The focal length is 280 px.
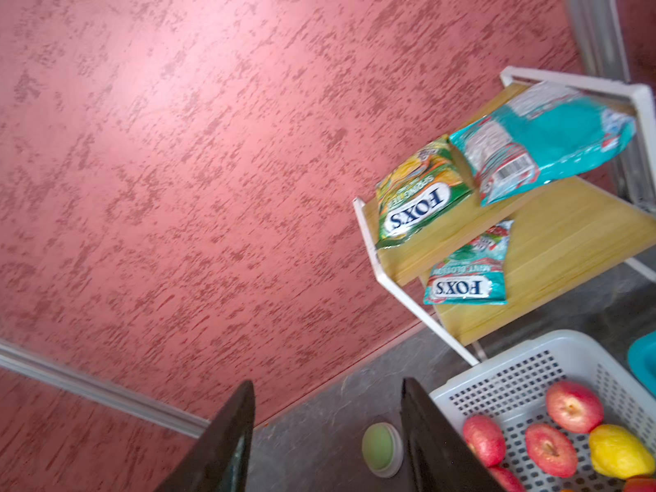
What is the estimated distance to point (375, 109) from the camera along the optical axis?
0.43m

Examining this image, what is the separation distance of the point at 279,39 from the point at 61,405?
885 millimetres

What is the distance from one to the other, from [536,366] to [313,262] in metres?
0.40

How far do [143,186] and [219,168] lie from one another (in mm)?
131

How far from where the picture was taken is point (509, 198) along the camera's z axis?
304 millimetres

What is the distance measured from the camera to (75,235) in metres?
0.48

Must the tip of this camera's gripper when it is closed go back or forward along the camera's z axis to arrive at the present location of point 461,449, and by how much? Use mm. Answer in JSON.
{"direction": "back", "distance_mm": 29}

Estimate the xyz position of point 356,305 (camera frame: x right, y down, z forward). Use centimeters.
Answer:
(6.7, 13.0, 65.6)

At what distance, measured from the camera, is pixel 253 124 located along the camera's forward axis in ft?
1.37

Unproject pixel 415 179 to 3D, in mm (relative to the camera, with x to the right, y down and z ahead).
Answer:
(122, -88, 385)

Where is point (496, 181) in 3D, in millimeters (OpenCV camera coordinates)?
(180, -65, 297)

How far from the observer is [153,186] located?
0.45 meters

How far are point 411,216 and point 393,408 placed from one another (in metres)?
0.44

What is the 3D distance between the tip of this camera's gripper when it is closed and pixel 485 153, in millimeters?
331

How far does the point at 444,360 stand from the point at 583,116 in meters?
0.48

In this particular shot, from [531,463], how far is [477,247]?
30.6 centimetres

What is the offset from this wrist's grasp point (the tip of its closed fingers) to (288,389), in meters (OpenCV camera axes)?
(-0.116, 0.346, 0.724)

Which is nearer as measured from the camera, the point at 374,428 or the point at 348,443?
the point at 374,428

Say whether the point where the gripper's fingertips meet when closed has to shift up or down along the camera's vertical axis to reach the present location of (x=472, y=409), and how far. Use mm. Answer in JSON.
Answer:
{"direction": "down", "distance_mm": 206}

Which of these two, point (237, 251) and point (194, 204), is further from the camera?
point (237, 251)

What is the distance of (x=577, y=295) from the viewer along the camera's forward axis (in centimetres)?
50.0

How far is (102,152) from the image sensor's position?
1.361 ft

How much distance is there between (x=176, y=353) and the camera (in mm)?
685

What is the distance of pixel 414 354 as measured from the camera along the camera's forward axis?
25.84 inches

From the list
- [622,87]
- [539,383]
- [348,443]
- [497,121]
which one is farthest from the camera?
[348,443]

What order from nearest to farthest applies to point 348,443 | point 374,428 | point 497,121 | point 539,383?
point 497,121
point 539,383
point 374,428
point 348,443

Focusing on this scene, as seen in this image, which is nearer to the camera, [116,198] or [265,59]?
[265,59]
